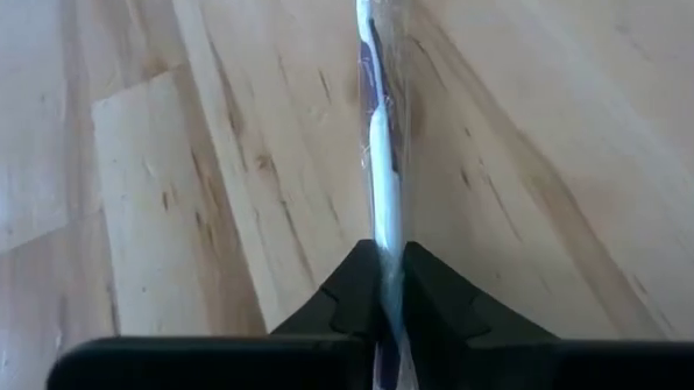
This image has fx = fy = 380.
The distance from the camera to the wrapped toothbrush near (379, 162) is 118 millimeters.
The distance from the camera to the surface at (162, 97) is 149 millimeters.
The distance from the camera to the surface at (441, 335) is 67 millimeters.
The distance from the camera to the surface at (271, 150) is 132 millimeters.
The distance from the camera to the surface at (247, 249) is 120 millimeters.
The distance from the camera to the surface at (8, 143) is 155 millimeters.
